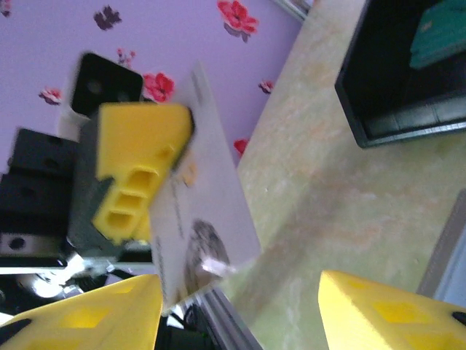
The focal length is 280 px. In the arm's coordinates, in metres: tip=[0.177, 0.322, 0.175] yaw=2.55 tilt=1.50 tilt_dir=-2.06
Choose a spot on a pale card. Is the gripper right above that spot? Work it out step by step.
Pale card: pixel (207, 219)
Where the gripper would land: (240, 286)
Error right in the image ≈ 0.010 m (measured parallel to the ground, though from here the point appears left of the landing spot)
Error up in the image ≈ 0.012 m
Image right, in the arm's axes = (cos(yaw), sin(yaw)) = (cos(2.55), sin(2.55)) = (-0.830, 0.558)
Image up, in the arm's axes = (-sin(yaw), cos(yaw)) = (-0.558, -0.830)
Move = error right × image right + error up × image up = 0.010 × (-0.830, 0.558) + 0.012 × (-0.558, -0.830) = (-0.015, -0.004) m
New position = tip + move = (0.177, 0.322) + (-0.015, -0.004) = (0.162, 0.318) m
Distance to move = √((-0.015)² + (-0.004)²) = 0.016 m
Lined up (within 0.02 m)? 0.016 < 0.02, so yes
